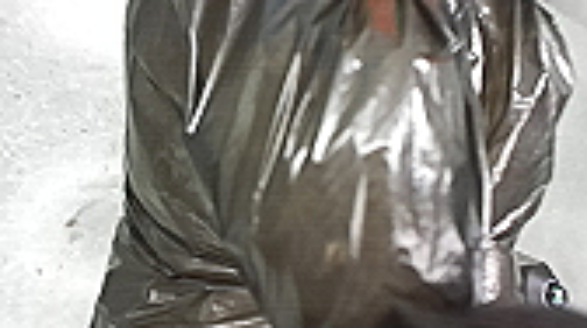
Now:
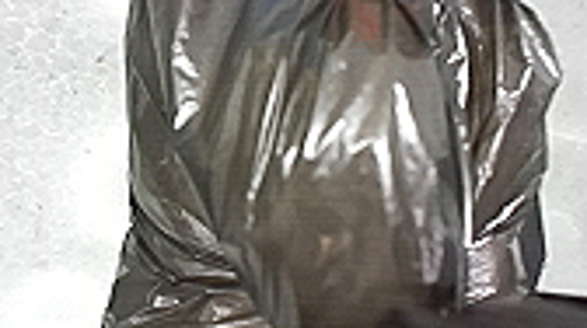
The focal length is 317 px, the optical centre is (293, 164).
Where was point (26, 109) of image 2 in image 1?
out of view
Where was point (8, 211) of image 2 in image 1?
out of view
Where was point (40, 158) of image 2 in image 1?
out of view
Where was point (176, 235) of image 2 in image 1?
moved
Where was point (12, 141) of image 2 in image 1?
out of view
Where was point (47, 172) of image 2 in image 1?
out of view
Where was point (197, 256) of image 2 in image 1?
moved
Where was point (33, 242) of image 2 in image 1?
out of view
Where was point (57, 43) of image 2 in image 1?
[11, 208]
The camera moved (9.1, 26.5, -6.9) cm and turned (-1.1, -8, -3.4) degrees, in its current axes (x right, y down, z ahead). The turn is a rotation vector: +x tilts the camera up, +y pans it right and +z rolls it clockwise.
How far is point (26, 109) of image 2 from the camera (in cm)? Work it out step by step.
Match in image 1: out of view, so can't triangulate
Estimated depth ≈ 58.8 cm
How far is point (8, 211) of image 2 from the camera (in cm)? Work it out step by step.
Match in image 1: out of view, so can't triangulate
Estimated depth ≈ 58.3 cm
